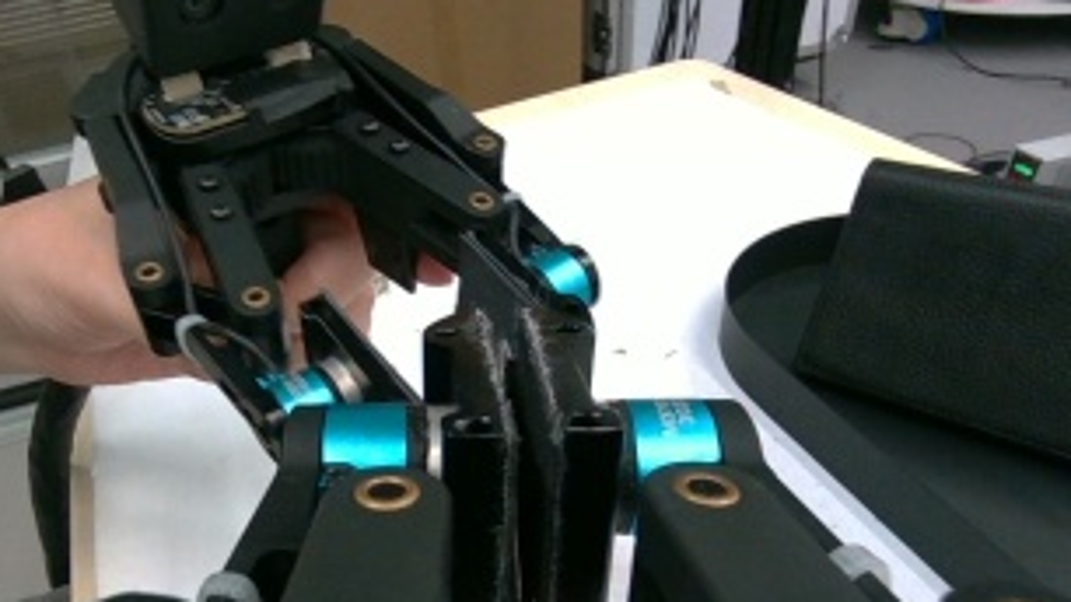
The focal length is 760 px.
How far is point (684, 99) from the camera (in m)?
0.623
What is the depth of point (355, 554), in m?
0.067
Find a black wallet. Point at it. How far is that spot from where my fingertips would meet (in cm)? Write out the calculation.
Where the fingertips would meet: at (501, 460), depth ≈ 11.2 cm
Black wallet: at (999, 309), depth ≈ 29.5 cm
Ahead = object depth − fingertip depth = 29.5 − 11.2 = 18.3 cm
Right of the fingertips ≈ 20.9 cm
Down from the fingertips ≈ -4.8 cm
Distance = √(ahead² + right² + down²) = √(18.3² + 20.9² + (-4.8)²) = 28.2 cm
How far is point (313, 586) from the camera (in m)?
0.063
